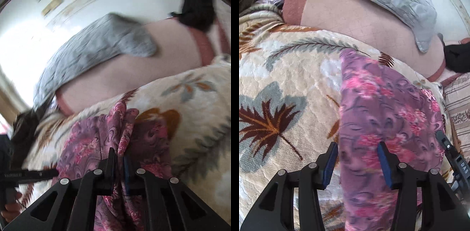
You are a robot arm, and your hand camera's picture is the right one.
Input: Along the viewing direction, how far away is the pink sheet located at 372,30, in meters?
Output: 0.27 meters.
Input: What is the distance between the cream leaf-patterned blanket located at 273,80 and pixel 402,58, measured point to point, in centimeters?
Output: 43 centimeters.
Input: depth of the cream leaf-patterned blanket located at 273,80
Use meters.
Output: 0.13 meters.
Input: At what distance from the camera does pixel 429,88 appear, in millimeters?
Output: 401 millimeters.
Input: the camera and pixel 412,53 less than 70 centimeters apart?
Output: Yes.
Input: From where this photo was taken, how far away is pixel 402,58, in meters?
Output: 0.37 meters.
